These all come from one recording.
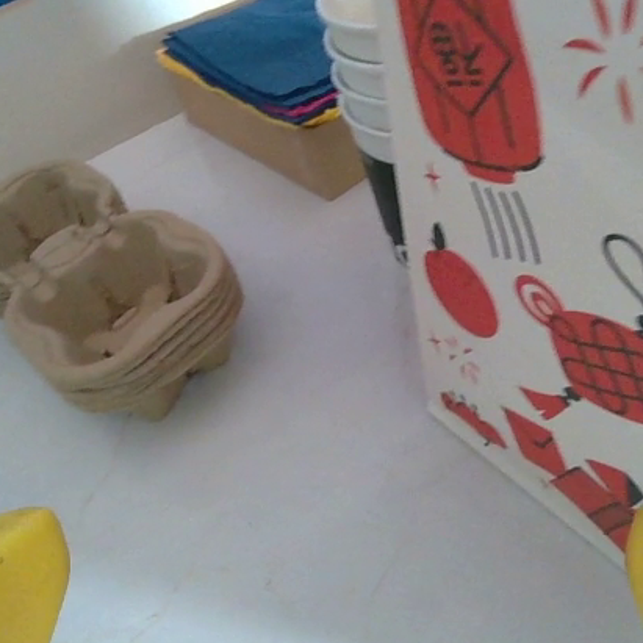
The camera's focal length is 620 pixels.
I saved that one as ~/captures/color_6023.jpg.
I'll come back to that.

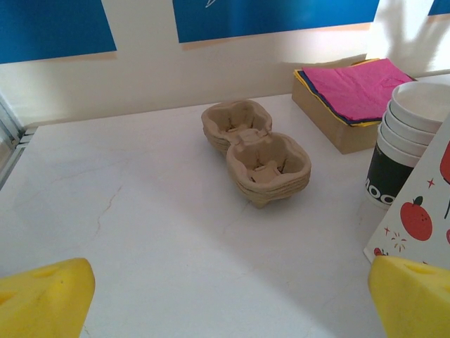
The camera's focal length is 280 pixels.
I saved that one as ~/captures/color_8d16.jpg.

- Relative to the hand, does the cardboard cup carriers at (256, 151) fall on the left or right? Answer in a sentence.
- To bring the tool in line with the cardboard cup carriers at (256, 151), nudge it right.
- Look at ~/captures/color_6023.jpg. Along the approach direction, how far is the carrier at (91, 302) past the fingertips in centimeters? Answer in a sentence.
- The fingertips would come level with the carrier at (91, 302) after a forward move of 23.6cm.
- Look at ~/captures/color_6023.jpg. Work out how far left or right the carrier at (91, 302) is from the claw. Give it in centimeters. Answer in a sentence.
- The lateral offset of the carrier at (91, 302) from the gripper fingertips is 13.7cm left.
